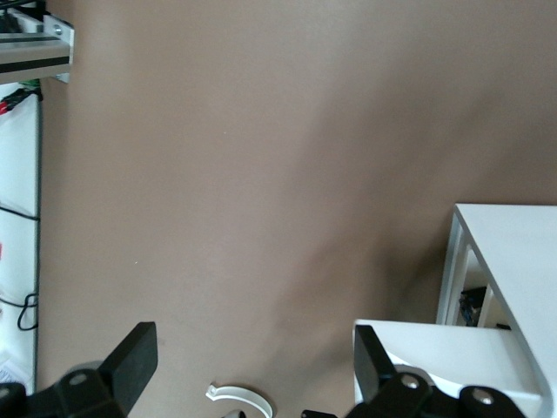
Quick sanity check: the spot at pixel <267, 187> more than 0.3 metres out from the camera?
yep
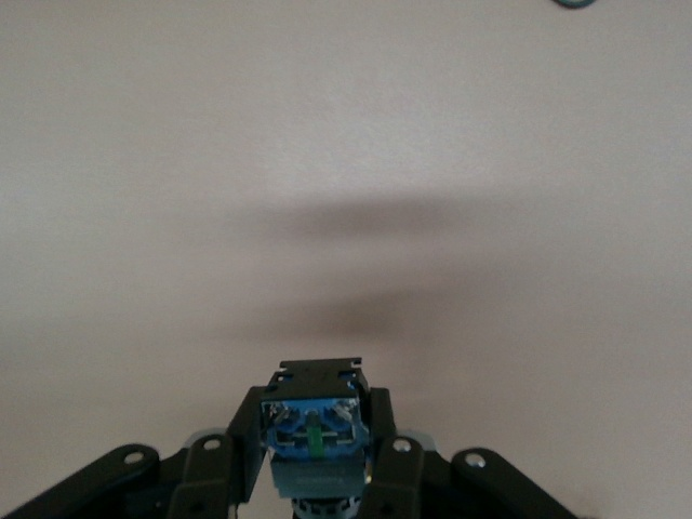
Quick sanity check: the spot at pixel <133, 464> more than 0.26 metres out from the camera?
nope
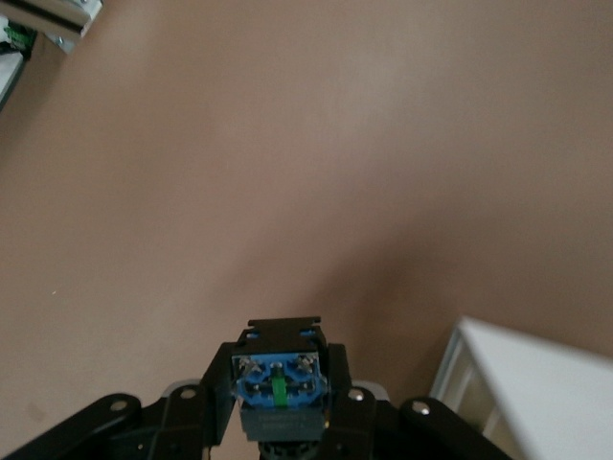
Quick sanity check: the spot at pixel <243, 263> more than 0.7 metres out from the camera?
nope
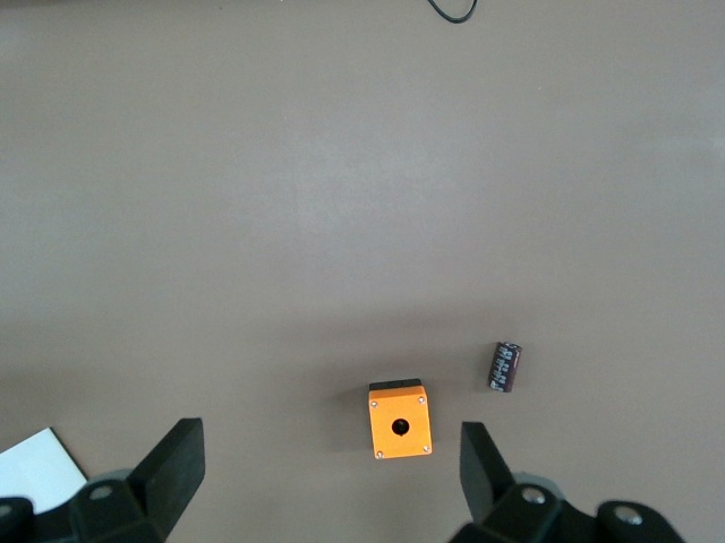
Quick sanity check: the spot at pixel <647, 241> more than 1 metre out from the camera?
nope
